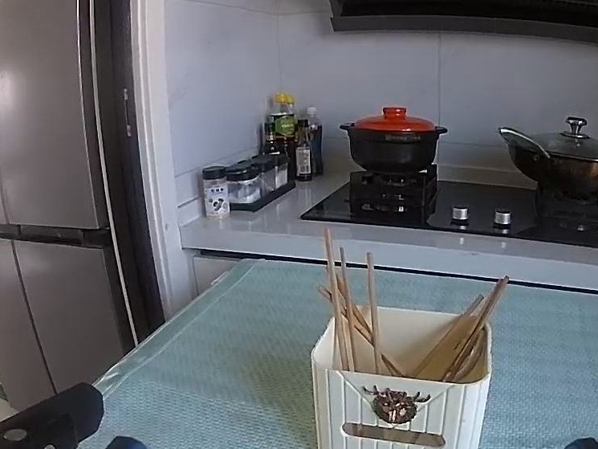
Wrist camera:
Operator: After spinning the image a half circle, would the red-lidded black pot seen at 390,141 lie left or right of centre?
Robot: left
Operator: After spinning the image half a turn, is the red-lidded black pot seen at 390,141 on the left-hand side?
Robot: yes
